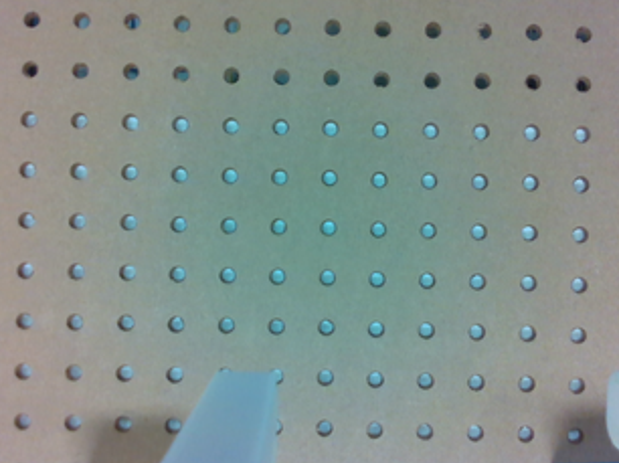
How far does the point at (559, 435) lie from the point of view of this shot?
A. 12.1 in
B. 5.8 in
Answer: A
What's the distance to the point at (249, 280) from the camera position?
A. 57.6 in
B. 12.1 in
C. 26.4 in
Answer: B
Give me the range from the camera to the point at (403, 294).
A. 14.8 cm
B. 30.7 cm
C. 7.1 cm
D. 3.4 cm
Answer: B
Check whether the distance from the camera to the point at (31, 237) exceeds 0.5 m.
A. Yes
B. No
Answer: B
